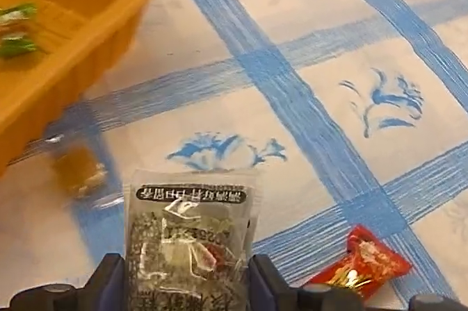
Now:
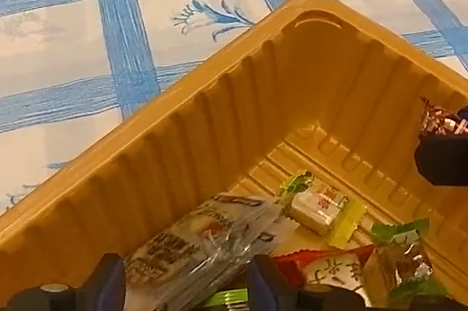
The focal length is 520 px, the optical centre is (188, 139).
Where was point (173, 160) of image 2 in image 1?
out of view
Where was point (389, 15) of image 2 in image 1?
out of view
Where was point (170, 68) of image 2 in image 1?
out of view
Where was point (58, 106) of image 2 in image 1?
out of view
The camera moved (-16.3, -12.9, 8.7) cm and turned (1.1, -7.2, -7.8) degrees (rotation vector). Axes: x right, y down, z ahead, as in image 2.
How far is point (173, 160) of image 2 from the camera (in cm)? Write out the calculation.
In image 1: out of view, so can't triangulate
Depth by eye ≈ 22.2 cm
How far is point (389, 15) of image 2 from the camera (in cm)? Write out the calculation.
In image 1: out of view, so can't triangulate
Depth by eye ≈ 35.3 cm
